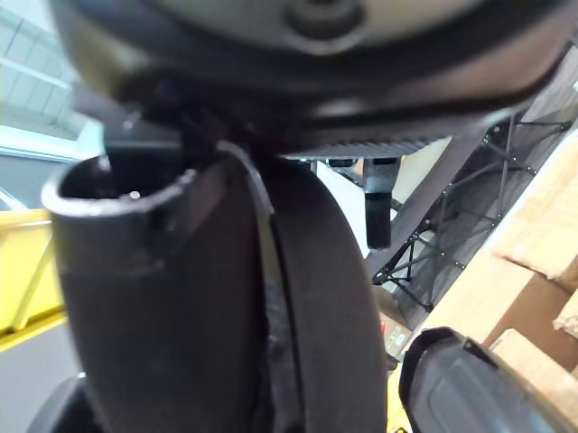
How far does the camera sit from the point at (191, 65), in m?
0.046 m

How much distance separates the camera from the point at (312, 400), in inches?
2.4 in

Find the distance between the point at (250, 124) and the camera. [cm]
5.7 cm

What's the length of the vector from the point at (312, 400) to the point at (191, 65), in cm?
7.1 cm

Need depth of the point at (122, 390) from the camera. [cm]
4.3 cm

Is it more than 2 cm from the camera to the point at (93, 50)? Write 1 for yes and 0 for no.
1

